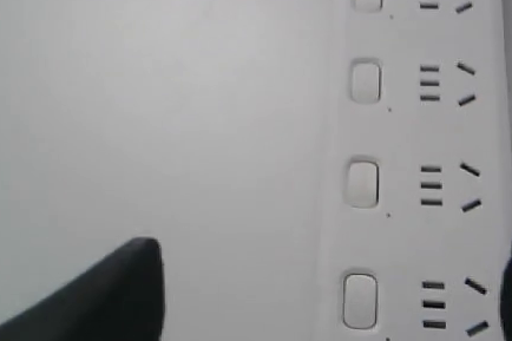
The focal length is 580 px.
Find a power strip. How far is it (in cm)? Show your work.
Position in the image: (419, 197)
Opposite edges: (328, 150), (509, 150)
Size in the image = 509 - 328 = 181 px
Physical size ≈ 6.7 cm
Depth = focal length · physical size / size in the image = 580 · 6.7 / 181 = 21.5 cm
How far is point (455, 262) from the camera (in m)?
0.109
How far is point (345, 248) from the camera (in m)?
0.207
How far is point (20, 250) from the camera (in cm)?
24.8
